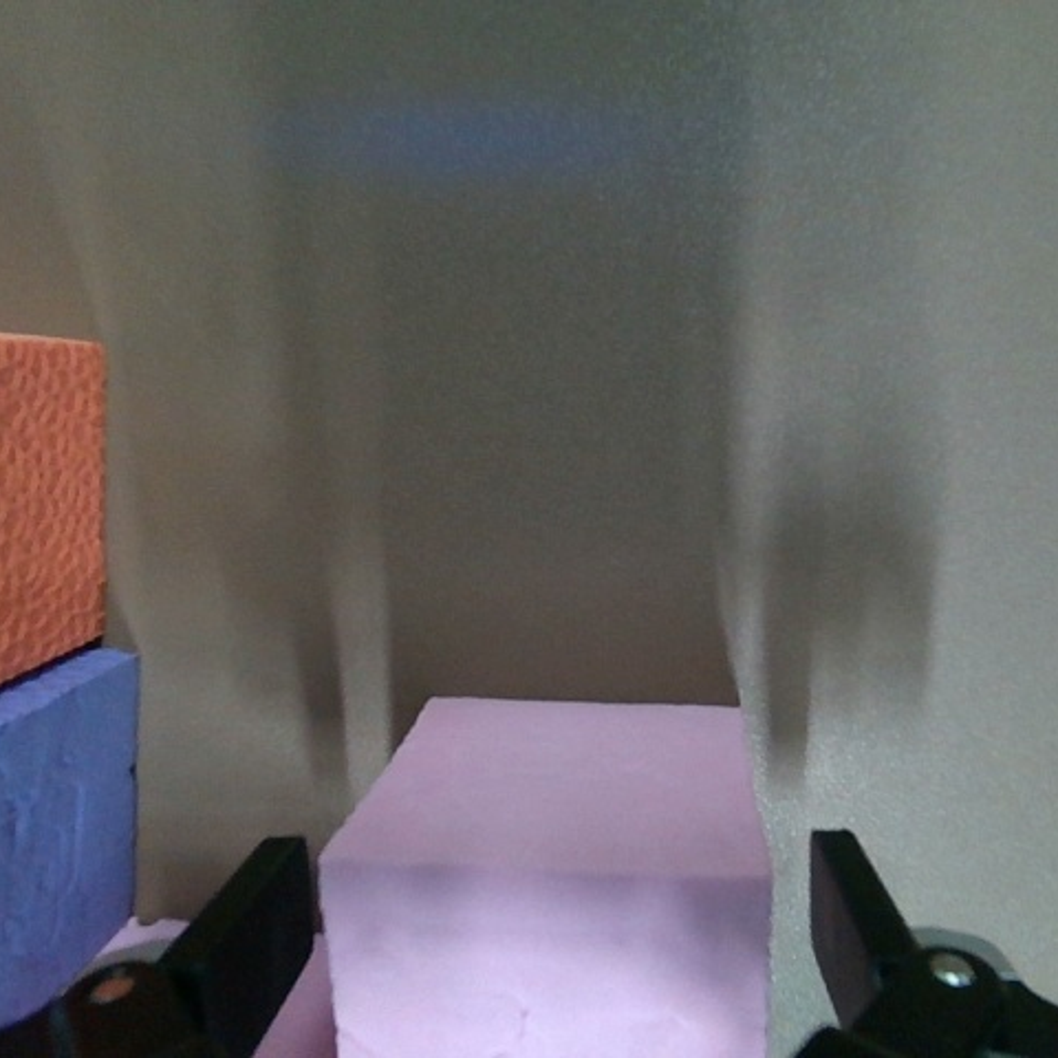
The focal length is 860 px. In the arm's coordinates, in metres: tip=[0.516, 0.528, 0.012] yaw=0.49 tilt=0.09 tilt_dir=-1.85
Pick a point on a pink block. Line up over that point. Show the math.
Pink block: at (549, 882)
Spot straight below the gripper: (561, 842)
Error right in the image ≈ 0.004 m
Error up in the image ≈ 0.020 m (as if seen from straight overhead; perspective puts the point's pixel below the landing spot)
Image right, in the arm's axes = (cos(yaw), sin(yaw)) = (cos(0.49), sin(0.49)) = (0.882, 0.471)
Image up, in the arm's axes = (-sin(yaw), cos(yaw)) = (-0.471, 0.882)
Move = error right × image right + error up × image up = 0.004 × (0.882, 0.471) + 0.020 × (-0.471, 0.882) = (-0.006, 0.020) m
Goal = tip + move = (0.516, 0.528) + (-0.006, 0.020) = (0.510, 0.548) m
Distance to move = √((-0.006)² + 0.020²) = 0.021 m
Lined up already (within 0.02 m)? 0.021 ≥ 0.02, so no
